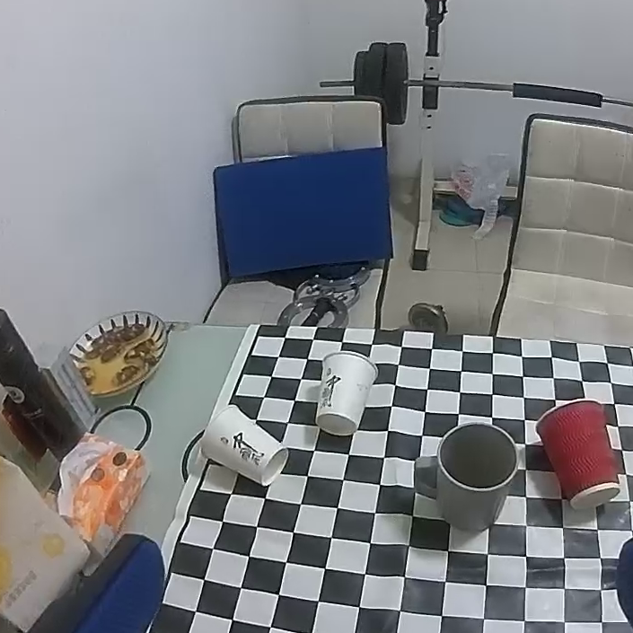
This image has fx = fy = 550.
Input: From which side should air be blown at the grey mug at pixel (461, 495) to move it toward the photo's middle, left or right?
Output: right
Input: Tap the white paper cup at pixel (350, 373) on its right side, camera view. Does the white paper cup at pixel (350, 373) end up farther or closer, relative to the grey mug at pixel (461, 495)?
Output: farther
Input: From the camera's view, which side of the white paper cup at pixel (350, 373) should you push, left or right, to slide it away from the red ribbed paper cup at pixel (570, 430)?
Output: right
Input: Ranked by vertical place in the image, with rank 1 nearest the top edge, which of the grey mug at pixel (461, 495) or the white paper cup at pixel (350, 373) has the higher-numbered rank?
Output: the grey mug
